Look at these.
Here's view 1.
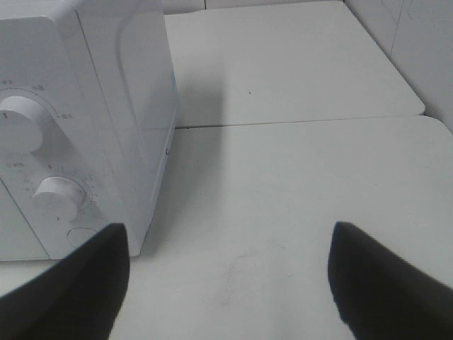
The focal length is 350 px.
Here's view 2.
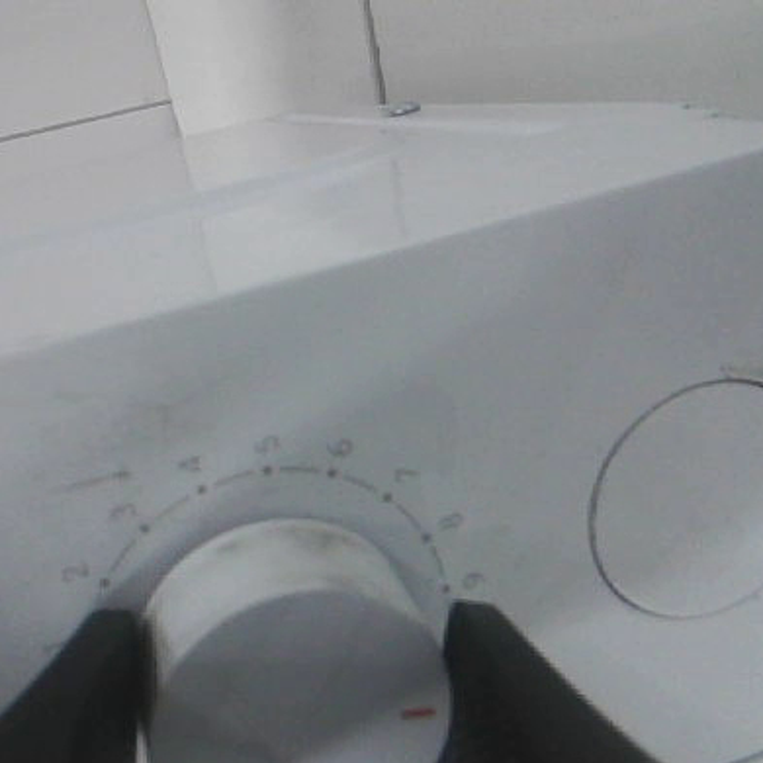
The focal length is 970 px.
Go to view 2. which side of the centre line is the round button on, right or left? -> right
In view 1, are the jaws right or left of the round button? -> right
